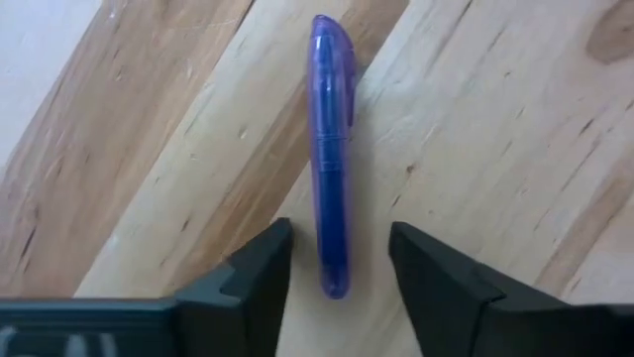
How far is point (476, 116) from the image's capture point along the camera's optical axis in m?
0.081

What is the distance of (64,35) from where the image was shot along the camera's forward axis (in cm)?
8.2

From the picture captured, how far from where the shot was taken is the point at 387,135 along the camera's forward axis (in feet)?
0.265

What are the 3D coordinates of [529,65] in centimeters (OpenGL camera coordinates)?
(5.3, 2.9, -7.9)

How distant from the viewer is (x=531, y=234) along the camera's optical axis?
0.273 feet

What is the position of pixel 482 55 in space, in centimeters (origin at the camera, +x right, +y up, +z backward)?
(4.1, 3.2, -8.0)

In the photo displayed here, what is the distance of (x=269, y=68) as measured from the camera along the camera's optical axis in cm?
7.9

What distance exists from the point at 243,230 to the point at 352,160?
0.033 meters

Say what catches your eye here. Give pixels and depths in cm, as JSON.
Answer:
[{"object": "purple marker", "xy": [331, 149], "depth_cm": 7.9}]

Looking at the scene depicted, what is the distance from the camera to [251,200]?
0.082 meters

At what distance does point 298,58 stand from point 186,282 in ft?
0.212

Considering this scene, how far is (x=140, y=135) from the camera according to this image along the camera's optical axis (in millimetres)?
82

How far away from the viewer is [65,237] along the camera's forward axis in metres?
0.085

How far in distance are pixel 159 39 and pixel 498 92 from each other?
0.282ft
